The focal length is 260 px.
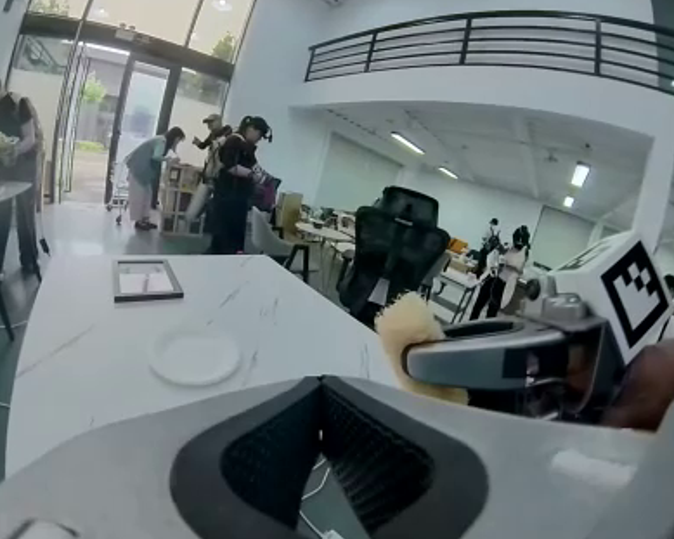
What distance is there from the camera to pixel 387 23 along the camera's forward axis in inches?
123.69

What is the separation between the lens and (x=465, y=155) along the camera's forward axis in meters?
4.911

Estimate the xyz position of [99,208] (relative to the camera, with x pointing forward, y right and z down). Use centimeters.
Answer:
(299.2, -353.8, -84.9)

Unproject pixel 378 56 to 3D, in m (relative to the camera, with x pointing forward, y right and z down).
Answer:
(3.314, 0.688, -3.294)

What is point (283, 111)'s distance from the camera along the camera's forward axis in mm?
4390

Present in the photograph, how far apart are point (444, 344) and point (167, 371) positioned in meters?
0.391

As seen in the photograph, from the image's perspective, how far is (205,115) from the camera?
3.716 metres

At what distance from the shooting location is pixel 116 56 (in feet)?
7.868

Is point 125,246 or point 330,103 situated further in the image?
point 330,103

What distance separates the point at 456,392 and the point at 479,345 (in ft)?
0.141

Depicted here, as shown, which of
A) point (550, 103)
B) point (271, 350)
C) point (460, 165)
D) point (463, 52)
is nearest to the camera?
point (271, 350)

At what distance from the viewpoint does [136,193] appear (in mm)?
2559

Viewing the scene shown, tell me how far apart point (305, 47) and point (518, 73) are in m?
3.987

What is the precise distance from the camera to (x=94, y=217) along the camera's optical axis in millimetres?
2685

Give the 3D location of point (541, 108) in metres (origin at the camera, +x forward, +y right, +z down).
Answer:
(2.007, 2.110, -1.588)

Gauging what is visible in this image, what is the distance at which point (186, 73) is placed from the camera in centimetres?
321.5

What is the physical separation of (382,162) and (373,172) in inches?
14.12

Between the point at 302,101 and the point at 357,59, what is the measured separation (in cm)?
129.9

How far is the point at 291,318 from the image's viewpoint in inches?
24.61

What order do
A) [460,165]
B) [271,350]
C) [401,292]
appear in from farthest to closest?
[460,165], [401,292], [271,350]

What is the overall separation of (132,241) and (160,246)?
33.8 centimetres

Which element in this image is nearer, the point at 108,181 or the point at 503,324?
the point at 503,324

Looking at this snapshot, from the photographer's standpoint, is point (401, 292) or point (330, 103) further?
point (330, 103)
